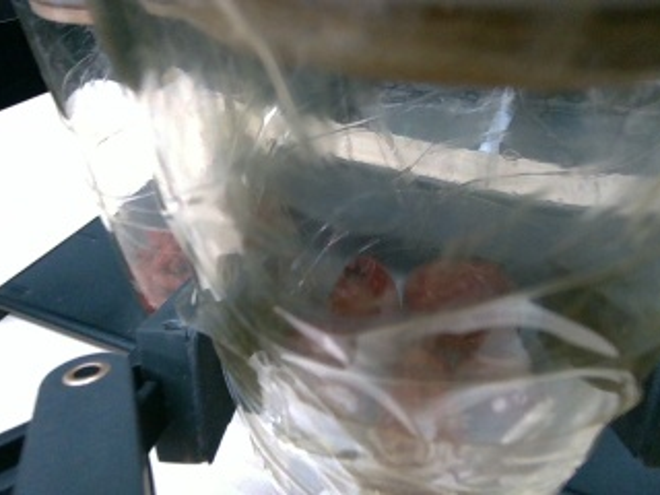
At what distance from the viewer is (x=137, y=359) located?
7.3 centimetres

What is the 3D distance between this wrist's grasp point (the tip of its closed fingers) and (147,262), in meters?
0.12

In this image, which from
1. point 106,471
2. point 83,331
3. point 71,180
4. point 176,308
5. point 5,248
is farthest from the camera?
point 71,180

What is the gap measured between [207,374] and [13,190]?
0.35 meters

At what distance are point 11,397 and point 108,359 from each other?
0.608 ft

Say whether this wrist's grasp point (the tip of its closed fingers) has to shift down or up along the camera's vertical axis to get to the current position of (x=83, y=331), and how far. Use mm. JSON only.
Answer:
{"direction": "down", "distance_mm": 31}

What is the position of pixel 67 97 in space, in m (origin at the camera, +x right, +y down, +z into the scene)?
(-0.083, -0.047, 0.148)

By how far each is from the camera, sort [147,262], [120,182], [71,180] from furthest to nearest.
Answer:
[71,180], [147,262], [120,182]

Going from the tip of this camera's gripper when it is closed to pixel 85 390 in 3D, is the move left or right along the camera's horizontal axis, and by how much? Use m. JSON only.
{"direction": "left", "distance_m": 0.051}

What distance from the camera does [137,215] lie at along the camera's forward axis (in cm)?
17.1

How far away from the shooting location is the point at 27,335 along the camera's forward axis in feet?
0.78

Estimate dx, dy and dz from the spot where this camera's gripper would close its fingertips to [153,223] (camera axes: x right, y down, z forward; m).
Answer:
(-0.084, -0.017, 0.063)

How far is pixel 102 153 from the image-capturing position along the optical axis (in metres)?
0.16

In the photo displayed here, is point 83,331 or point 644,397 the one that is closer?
point 644,397

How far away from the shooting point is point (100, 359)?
0.228 feet

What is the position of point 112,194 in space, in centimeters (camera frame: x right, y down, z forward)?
(-7.8, -1.9, 16.8)

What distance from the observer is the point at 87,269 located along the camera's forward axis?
25.5 cm

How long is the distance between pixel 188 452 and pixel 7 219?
0.31 m

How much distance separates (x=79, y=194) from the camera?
337 mm

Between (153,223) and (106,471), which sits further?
(153,223)

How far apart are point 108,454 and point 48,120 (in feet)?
1.55

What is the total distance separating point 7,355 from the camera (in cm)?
22.9

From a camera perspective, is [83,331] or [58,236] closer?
[83,331]

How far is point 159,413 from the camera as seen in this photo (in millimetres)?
72

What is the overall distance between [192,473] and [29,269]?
153 mm

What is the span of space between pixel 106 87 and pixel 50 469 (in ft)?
0.40

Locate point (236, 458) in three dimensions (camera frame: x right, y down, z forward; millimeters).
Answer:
(-38, 86, 184)
